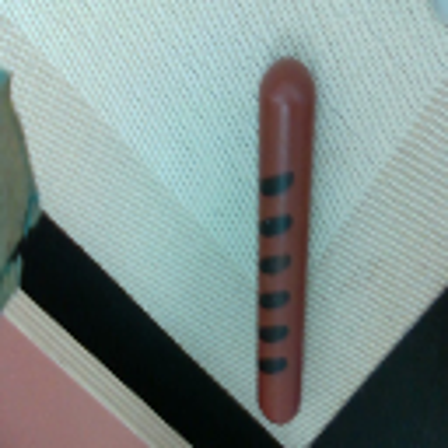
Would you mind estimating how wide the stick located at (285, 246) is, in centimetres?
It's about 1.6cm across.
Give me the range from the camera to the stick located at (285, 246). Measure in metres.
It's about 0.152m away.
